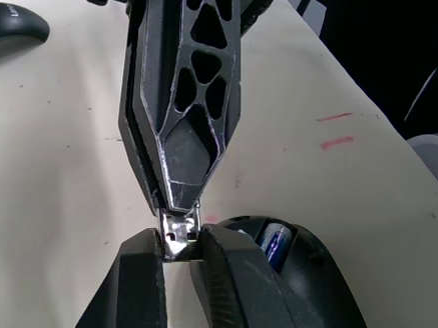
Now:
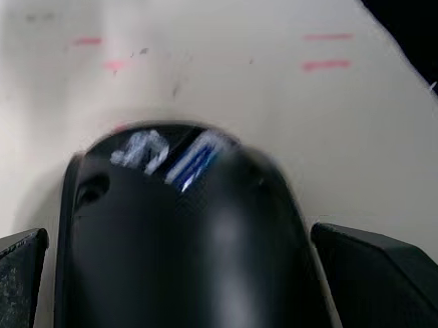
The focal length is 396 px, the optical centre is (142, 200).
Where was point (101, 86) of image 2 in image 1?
hidden
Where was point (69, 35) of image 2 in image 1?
hidden
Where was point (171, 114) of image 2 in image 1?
[239, 203]
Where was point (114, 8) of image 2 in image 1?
hidden
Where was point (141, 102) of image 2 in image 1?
[216, 197]
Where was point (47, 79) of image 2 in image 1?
hidden
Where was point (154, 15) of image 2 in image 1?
hidden
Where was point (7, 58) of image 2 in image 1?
[115, 178]
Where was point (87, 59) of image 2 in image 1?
hidden
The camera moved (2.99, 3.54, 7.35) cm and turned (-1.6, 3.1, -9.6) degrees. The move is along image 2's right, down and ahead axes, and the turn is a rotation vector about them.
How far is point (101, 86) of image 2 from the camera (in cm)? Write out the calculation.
In image 1: hidden, so can't triangulate
Depth by eye ~ 15.3 cm
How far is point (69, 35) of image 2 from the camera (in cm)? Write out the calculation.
In image 1: hidden, so can't triangulate
Depth by eye ~ 17.1 cm
